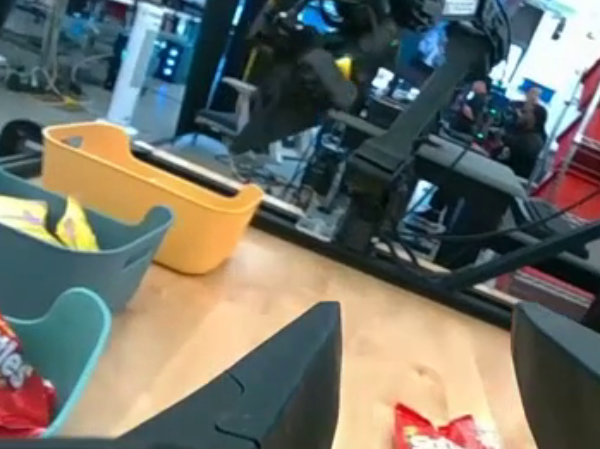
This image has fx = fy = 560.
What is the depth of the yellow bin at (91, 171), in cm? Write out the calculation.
Actual size ≈ 19.2 cm
Edges: (43, 153), (239, 238)
Size in pixels = √((239 - 43)² + (238 - 153)²) = 214 px
Depth = focal length × actual size / size in pixels = 560 × 19.2 / 214 = 50.2 cm
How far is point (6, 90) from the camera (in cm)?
366.4
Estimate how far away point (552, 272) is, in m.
1.176
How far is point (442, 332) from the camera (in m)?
0.684
